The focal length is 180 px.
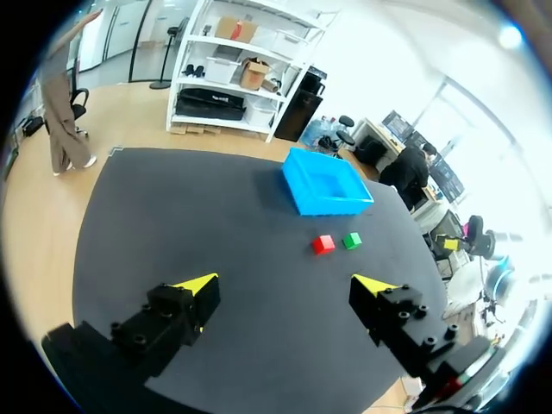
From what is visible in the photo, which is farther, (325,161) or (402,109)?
(402,109)

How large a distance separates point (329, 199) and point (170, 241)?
314mm

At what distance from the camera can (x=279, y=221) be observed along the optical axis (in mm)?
377

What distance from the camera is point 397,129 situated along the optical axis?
237.8cm

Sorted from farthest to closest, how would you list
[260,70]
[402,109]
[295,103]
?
1. [402,109]
2. [295,103]
3. [260,70]

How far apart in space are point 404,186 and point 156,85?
3617 millimetres

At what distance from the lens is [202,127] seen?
1517 millimetres

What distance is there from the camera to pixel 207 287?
8.9 centimetres

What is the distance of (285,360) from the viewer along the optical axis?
0.211 metres

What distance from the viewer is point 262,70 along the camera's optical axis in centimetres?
116.1

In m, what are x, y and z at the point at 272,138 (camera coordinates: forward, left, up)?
(2.013, 0.132, 0.852)

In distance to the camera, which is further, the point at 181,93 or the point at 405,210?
the point at 181,93

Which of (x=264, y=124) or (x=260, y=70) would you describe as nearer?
(x=260, y=70)

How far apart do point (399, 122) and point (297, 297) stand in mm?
3205

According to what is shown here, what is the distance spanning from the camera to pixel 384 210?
631mm

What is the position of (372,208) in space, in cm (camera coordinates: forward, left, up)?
(59.1, -31.1, 1.0)

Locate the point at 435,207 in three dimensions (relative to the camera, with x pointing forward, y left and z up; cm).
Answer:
(203.9, -227.5, 5.4)

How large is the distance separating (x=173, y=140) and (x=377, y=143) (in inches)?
111.29

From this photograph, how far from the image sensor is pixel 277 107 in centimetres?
173.8

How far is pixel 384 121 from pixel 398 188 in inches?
58.73

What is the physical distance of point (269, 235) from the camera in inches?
13.57

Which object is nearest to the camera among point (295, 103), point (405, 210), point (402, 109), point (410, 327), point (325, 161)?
point (410, 327)

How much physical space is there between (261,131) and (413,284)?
72.80 inches
